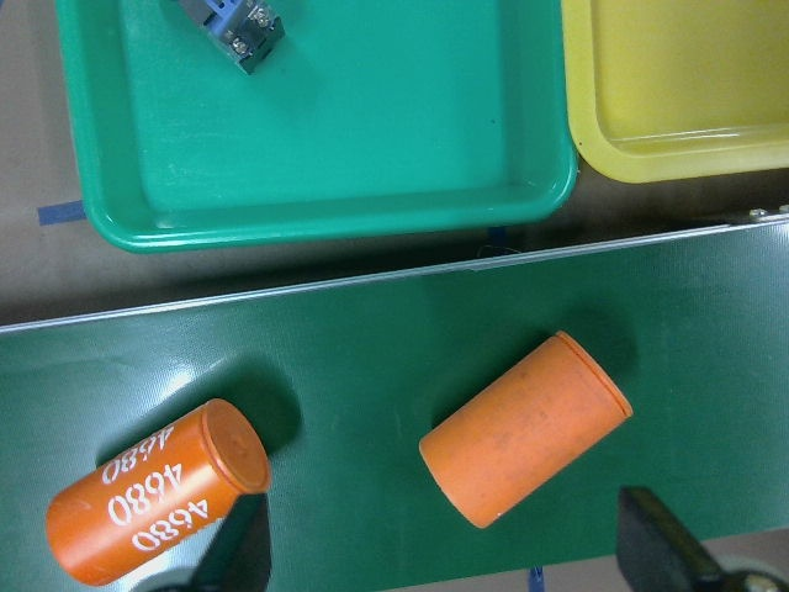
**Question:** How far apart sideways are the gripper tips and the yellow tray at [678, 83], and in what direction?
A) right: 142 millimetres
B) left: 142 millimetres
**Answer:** A)

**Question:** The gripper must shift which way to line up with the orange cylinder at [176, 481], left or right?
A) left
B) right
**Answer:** A)

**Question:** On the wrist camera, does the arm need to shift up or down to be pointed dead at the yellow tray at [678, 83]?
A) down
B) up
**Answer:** B)

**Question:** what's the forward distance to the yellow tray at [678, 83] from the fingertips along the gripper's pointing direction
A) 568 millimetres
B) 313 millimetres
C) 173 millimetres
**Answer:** C)

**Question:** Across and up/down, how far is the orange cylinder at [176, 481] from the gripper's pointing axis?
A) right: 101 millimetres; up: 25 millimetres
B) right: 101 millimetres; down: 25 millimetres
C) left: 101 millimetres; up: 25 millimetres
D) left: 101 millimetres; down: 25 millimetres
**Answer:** D)

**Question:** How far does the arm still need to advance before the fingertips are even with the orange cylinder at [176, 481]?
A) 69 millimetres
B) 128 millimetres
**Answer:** A)

